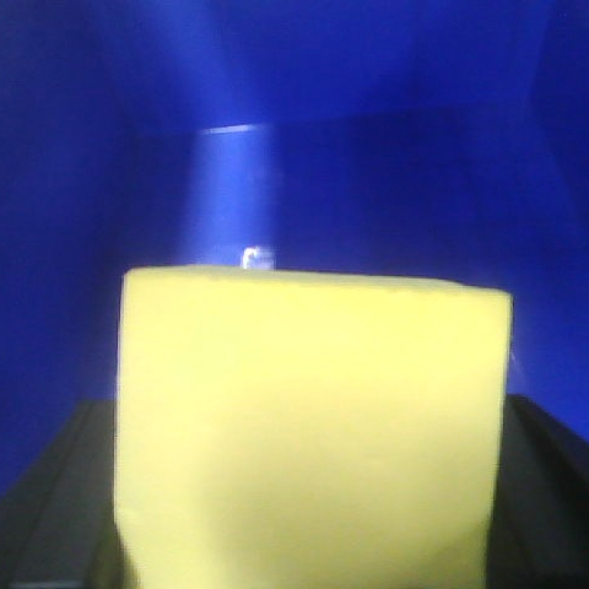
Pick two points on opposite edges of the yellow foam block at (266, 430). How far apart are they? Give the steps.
Real span ≈ 5.4 cm
Edges: (118, 425), (498, 440)
Span in pixels = √((498 − 118)² + (440 − 425)²) = 380 px
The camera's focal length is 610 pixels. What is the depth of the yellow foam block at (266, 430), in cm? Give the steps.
Depth = focal length × real span / span in pixels = 610 × 5.4 / 380 = 8.7 cm
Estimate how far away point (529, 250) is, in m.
0.38
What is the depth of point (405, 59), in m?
0.44
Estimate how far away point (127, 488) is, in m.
0.09
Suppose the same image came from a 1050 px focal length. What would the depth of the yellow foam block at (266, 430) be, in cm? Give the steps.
Depth = focal length × real span / span in pixels = 1050 × 5.4 / 380 = 14.9 cm
